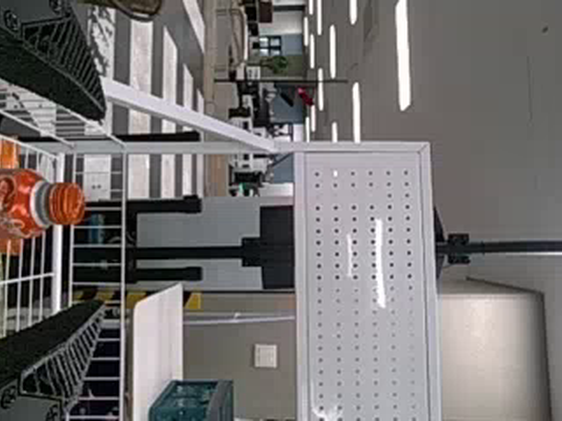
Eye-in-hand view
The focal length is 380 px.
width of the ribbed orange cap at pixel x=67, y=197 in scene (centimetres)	3.0
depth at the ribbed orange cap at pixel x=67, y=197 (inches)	13.2
